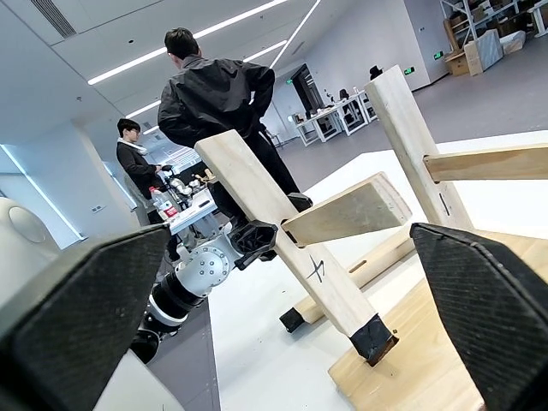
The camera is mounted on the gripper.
[request] What's the distance to the spot at pixel (188,267) from the camera position? Roughly is fine.
[reply] about 34 cm
[request] What's the distance to the spot at pixel (361,338) from the camera position? Roughly is fine.
[reply] about 23 cm
[request] What's the distance to the spot at pixel (189,295) from the camera position? Roughly is fine.
[reply] about 35 cm
[request] What's the distance to the spot at pixel (356,381) from the camera position? Roughly is fine.
[reply] about 23 cm
[request] What's the distance to the spot at pixel (348,294) from the camera position? Roughly is fine.
[reply] about 24 cm
[request] What's the distance to the spot at pixel (401,244) from the camera position? Roughly is fine.
[reply] about 38 cm
